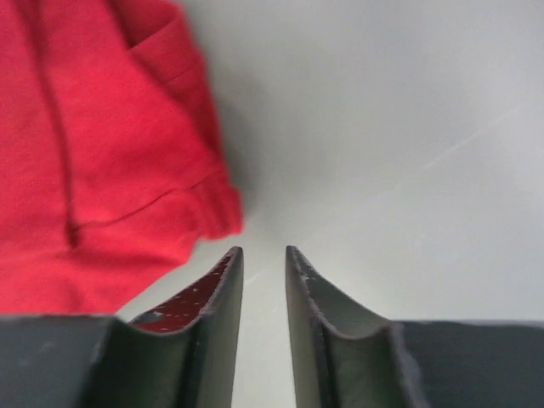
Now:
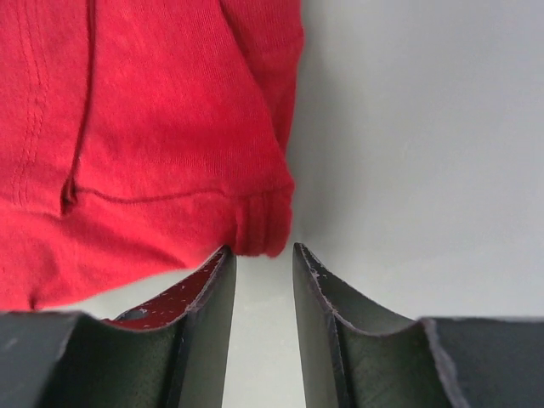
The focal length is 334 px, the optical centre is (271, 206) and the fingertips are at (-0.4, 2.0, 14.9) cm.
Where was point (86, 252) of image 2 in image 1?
[99, 276]
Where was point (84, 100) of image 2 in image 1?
[61, 156]
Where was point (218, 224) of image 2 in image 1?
[183, 217]
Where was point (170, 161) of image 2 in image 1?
[135, 180]
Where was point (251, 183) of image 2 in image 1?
[193, 175]
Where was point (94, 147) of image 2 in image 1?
[79, 188]
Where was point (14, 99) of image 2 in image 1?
[8, 173]
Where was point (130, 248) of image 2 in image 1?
[131, 261]
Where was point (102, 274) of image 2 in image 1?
[117, 291]
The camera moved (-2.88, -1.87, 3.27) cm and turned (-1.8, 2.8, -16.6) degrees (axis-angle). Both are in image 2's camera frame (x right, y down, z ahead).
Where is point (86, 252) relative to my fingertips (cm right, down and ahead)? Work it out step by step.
Same point in image 1: (99, 276)
Lens distortion: small
Without the rotation = (99, 276) rotated by (1.8, -2.8, 16.6) degrees = (67, 212)
Disparity in y = 212 - 252 = -40 px
Pixels from centre = 212 - 206 = 6 px
Depth = (focal length * move down - pixels from centre * move ahead) / disparity = (334 * (-1.87) - 6 * 3.27) / (-40) = (-624.58 - 19.62) / (-40) = -644.2 / (-40) = 16.1 cm
Right of the camera = (x - centre x) * depth / focal length = (86 - 271) * 16.1 / 334 = -8.9 cm
Down from the camera = (y - centre y) * depth / focal length = (252 - 206) * 16.1 / 334 = 2.2 cm
Offset = (right, down, depth) - fingertips = (-8.9, 2.2, 16.1) - (-0.4, 2.0, 14.9) = (-8.5, 0.2, 1.2) cm
Is that point where the fingertips would close? no
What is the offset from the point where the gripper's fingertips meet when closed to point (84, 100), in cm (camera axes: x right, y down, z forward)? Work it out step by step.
Same point in image 1: (61, 156)
Lens distortion: small
Without the rotation = (61, 156) rotated by (1.8, -2.8, 16.6) degrees = (62, 81)
Disparity in x = 62 - 84 = -22 px
Pixels from centre = 62 - 271 = -209 px
Depth = (focal length * move right - pixels from centre * move ahead) / disparity = (334 * (-2.88) - (-209) * 3.27) / (-22) = (-961.92 - (-683.43)) / (-22) = -278.49 / (-22) = 12.7 cm
Right of the camera = (x - centre x) * depth / focal length = (84 - 271) * 12.7 / 334 = -7.1 cm
Down from the camera = (y - centre y) * depth / focal length = (100 - 206) * 12.7 / 334 = -4.0 cm
Offset = (right, down, depth) - fingertips = (-7.1, -4.0, 12.7) - (-0.4, 2.0, 14.9) = (-6.7, -6.0, -2.2) cm
Is that point where the fingertips would close? no
